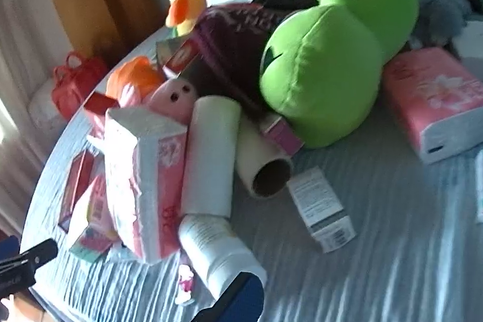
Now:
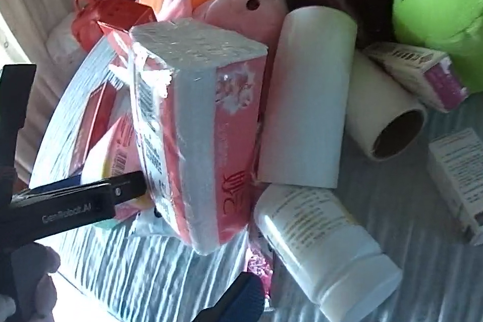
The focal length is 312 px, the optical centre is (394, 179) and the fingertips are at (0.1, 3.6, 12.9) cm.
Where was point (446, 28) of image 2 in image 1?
[275, 100]
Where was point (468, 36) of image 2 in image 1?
[287, 103]
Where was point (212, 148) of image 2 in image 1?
[156, 189]
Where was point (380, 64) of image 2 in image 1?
[258, 128]
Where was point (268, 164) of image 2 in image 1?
[187, 202]
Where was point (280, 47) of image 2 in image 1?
[191, 125]
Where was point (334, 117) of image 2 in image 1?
[226, 169]
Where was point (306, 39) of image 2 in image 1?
[205, 119]
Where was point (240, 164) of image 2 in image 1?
[170, 202]
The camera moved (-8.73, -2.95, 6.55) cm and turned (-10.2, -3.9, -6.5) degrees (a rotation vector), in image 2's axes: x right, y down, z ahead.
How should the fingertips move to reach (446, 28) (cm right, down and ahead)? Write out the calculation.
Same point in image 1: (275, 100)
Lens distortion: too large to triangulate
Estimated depth ≈ 13.5 cm
Right of the camera ≈ 2.5 cm
Down from the camera ≈ -7.3 cm
Offset = (right, down, depth) - fingertips = (2.5, -7.3, 13.5) - (0.1, 3.6, 12.9) = (2.4, -10.9, 0.6) cm
Would closing now pinch that exact spot? no
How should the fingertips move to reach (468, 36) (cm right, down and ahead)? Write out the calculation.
Same point in image 1: (287, 103)
Lens distortion: too large to triangulate
Estimated depth ≈ 13.2 cm
Right of the camera ≈ 3.4 cm
Down from the camera ≈ -6.7 cm
Offset = (right, down, depth) - fingertips = (3.4, -6.7, 13.2) - (0.1, 3.6, 12.9) = (3.3, -10.3, 0.3) cm
Would closing now pinch that exact spot? no
